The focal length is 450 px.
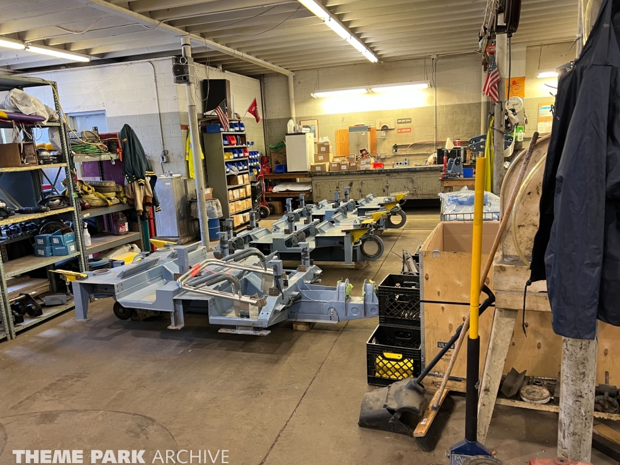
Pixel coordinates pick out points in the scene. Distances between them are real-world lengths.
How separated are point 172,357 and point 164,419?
928mm

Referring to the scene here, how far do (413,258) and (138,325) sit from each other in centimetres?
283

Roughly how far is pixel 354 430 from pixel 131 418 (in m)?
1.46

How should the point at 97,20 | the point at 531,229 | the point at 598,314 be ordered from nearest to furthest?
the point at 598,314 → the point at 531,229 → the point at 97,20

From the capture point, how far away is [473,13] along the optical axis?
748 centimetres

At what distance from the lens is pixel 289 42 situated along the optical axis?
871cm

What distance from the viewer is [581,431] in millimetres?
1801

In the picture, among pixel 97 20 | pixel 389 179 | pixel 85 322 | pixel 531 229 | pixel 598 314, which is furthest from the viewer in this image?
pixel 389 179

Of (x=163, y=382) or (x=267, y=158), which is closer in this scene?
(x=163, y=382)

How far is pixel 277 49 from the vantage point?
9.40 metres

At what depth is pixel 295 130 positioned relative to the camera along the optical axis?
1175 centimetres

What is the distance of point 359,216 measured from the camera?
7303 mm

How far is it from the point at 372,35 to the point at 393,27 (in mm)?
649

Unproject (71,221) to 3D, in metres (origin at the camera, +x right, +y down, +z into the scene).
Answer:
(-3.03, -0.14, 5.69)

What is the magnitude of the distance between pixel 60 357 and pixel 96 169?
15.4ft

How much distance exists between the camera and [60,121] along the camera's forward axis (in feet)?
17.1

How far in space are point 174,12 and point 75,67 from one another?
3855 millimetres

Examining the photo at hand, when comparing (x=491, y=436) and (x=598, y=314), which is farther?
(x=491, y=436)

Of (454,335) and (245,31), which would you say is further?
(245,31)

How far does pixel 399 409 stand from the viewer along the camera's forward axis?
8.42 feet

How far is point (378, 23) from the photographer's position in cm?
787

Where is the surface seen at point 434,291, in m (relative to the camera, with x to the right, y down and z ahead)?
(0.78, 0.37, 2.81)

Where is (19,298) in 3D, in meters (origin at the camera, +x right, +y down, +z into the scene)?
(-3.14, 0.71, 4.84)
